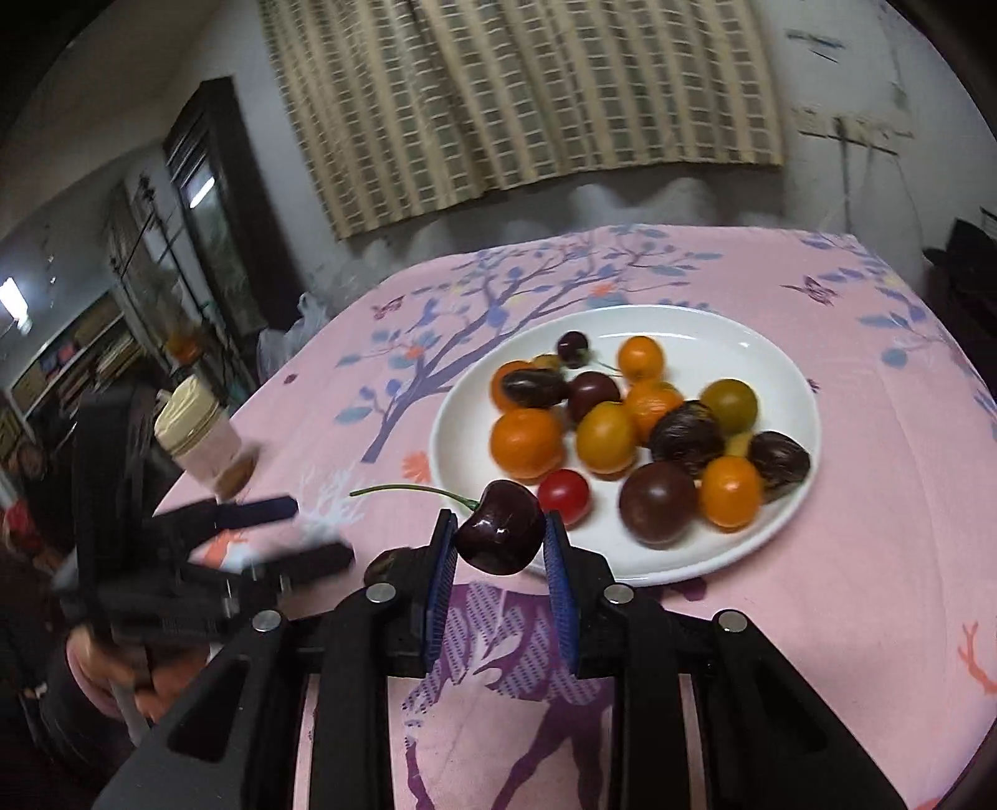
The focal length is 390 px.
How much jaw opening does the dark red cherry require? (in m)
0.025

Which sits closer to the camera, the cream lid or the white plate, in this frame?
white plate

